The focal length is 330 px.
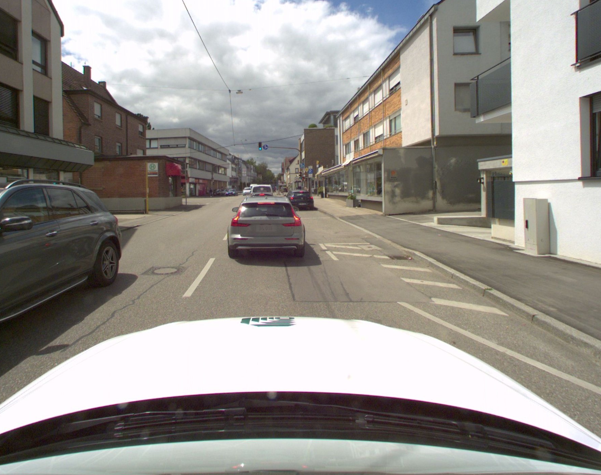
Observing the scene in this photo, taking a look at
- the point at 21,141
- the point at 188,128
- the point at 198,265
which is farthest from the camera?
the point at 188,128

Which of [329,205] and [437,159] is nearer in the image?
[437,159]

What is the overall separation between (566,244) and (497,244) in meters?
1.63

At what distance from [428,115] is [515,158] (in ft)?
33.1

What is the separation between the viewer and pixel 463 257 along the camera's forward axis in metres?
7.55

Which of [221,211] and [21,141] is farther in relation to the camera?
[221,211]

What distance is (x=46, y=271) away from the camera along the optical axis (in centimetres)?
374

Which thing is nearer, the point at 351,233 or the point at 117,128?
the point at 351,233

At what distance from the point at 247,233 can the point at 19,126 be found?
13331 mm

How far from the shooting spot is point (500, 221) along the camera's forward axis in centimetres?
966

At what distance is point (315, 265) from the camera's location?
7.28 metres

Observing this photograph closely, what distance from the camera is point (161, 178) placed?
24.6 m

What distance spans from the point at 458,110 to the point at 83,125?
26.4 m

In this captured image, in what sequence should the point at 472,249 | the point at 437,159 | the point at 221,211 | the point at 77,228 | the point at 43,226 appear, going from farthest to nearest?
1. the point at 221,211
2. the point at 437,159
3. the point at 472,249
4. the point at 77,228
5. the point at 43,226

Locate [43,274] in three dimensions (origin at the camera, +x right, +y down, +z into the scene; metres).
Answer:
(-3.11, 0.45, 3.75)

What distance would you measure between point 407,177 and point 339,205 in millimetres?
9195

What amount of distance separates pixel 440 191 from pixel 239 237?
1336 cm

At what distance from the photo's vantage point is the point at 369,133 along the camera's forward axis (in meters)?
27.0

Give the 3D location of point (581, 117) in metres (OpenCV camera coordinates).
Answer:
(5.45, -2.36, 6.85)

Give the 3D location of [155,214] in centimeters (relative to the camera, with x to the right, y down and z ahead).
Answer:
(-972, -147, 2101)

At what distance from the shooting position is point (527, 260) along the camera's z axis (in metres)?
7.29

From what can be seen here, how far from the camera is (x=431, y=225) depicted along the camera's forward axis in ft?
42.6

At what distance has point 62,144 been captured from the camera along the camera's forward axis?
14204mm
